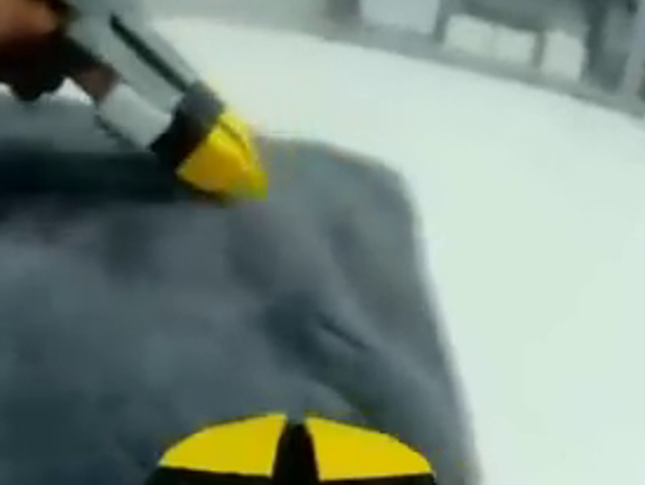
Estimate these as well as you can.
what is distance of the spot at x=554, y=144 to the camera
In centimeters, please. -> 54.4 centimeters
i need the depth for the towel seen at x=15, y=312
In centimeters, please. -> 14.5 centimeters
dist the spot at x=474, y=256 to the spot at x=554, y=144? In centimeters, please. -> 37.0 centimeters
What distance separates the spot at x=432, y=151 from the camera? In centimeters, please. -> 41.1 centimeters
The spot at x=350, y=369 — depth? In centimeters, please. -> 15.4 centimeters
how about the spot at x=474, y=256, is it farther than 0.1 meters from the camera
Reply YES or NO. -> YES
